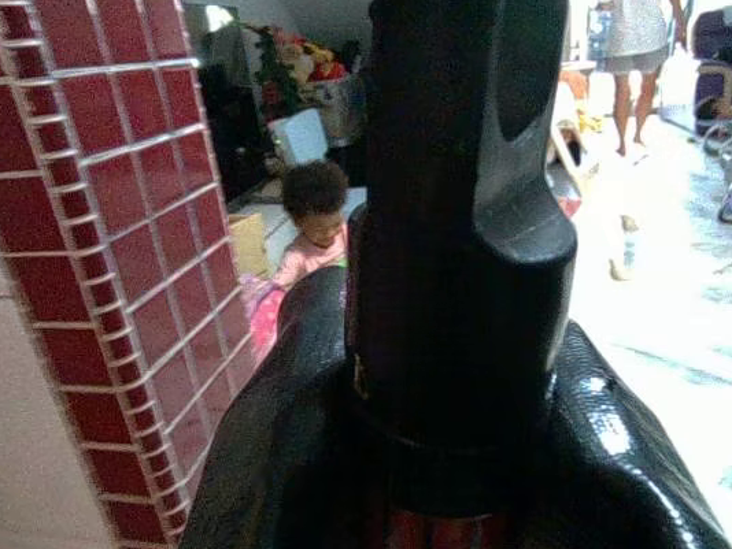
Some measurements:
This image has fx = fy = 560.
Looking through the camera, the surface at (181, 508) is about 45 cm away.
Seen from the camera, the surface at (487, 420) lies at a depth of 6 cm.
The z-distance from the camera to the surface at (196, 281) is 48 cm.
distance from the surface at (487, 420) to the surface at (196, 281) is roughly 45 cm
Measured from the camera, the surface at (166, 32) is 44 cm away.
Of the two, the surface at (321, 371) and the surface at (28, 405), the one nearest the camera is the surface at (321, 371).
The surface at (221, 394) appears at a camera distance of 51 cm.
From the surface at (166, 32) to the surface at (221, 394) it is 31 cm.
